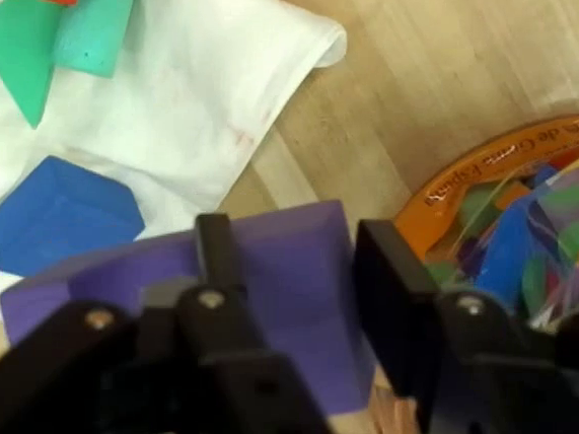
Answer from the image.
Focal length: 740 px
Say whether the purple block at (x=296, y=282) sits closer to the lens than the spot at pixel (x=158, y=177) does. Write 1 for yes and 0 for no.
1
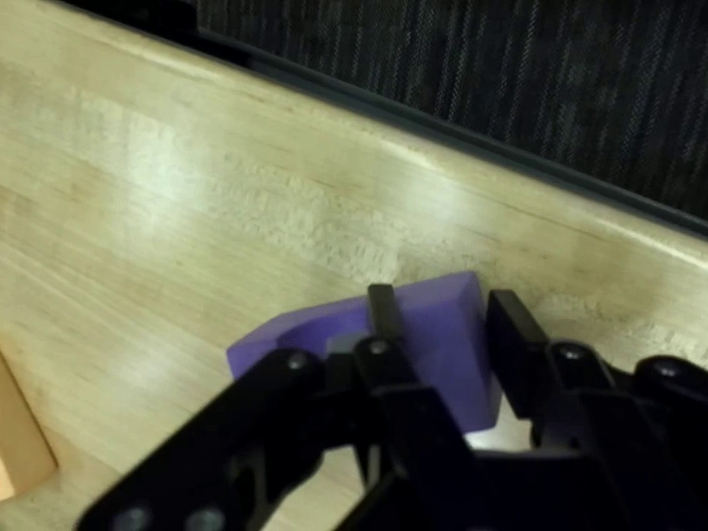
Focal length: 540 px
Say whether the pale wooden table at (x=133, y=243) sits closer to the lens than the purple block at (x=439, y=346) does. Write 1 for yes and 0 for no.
0
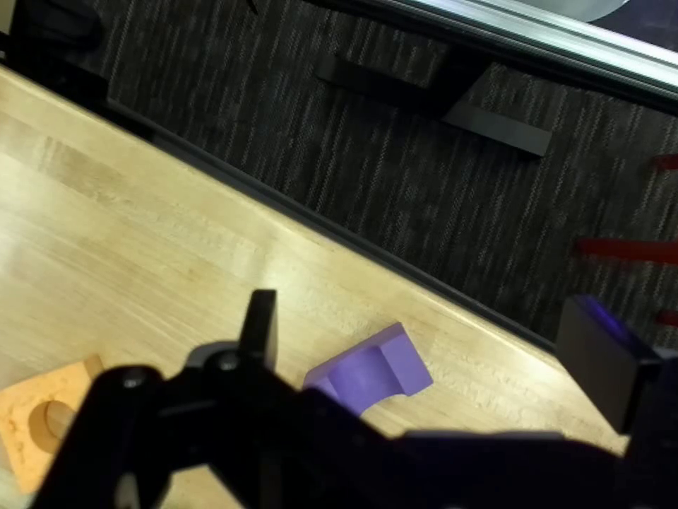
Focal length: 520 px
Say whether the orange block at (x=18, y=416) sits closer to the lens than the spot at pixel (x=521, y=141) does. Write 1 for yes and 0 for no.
1
